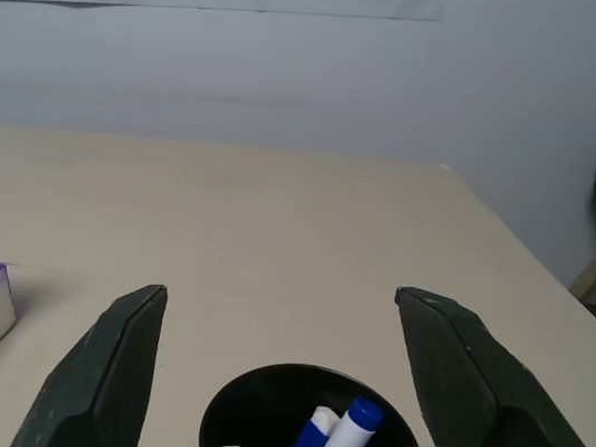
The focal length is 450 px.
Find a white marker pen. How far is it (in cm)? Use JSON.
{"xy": [359, 423], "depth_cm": 18.2}
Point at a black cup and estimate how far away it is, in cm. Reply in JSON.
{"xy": [259, 414], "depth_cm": 20.7}
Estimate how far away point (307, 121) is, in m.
1.30
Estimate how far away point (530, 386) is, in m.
0.08
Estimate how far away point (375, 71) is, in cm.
121.8
